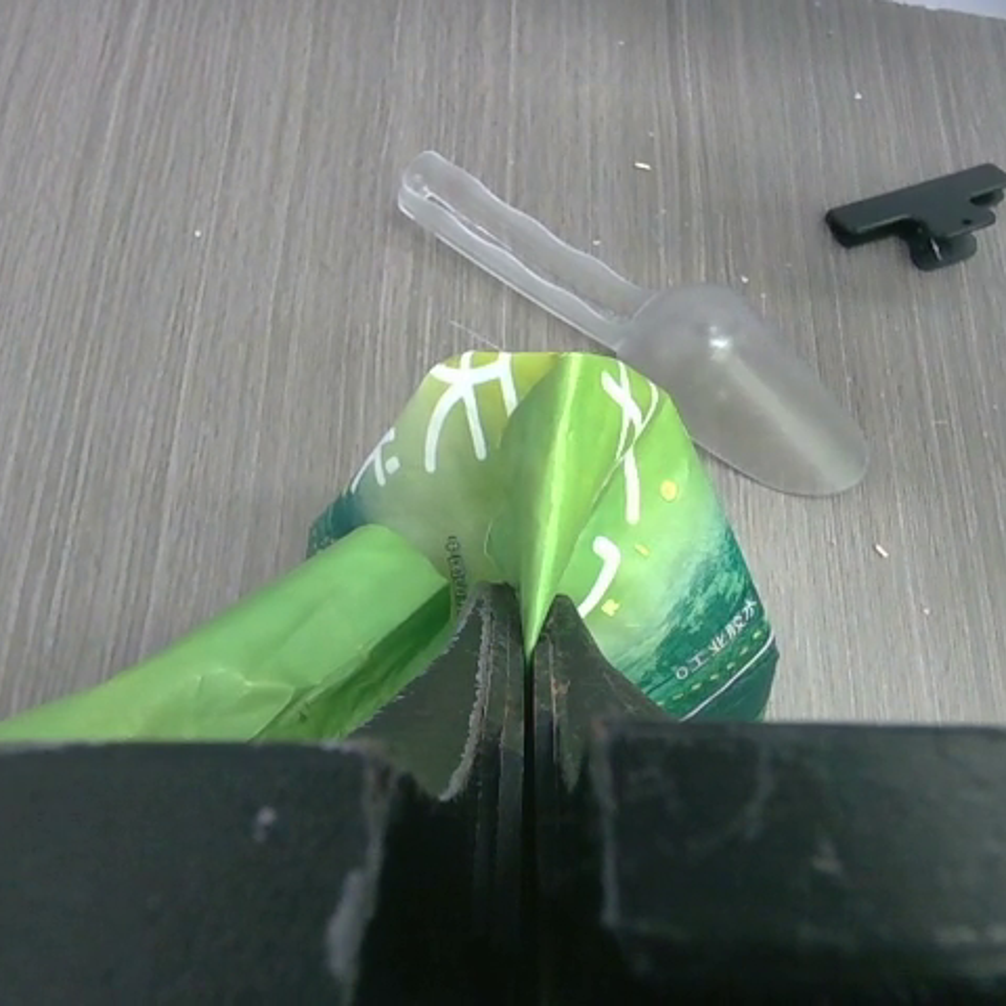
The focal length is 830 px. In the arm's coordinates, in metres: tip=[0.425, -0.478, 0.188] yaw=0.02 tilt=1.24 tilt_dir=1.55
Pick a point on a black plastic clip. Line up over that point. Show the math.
Black plastic clip: pixel (933, 214)
Spot straight below the gripper: (524, 608)
Gap right in the image ≈ 0.208 m
Gap up in the image ≈ 0.230 m
Image right, in the arm's axes = (cos(yaw), sin(yaw)) = (cos(0.02), sin(0.02)) = (1.000, 0.020)
Image up, in the arm's axes = (-sin(yaw), cos(yaw)) = (-0.020, 1.000)
Move = gap right * image right + gap up * image up = 0.208 * (1.000, 0.020) + 0.230 * (-0.020, 1.000) = (0.203, 0.234) m
Target = tip + move = (0.425, -0.478) + (0.203, 0.234) = (0.628, -0.244) m
Length of the move = sqrt(0.203^2 + 0.234^2) = 0.310 m
Lined up already (within 0.02 m)? 0.310 >= 0.02, so no
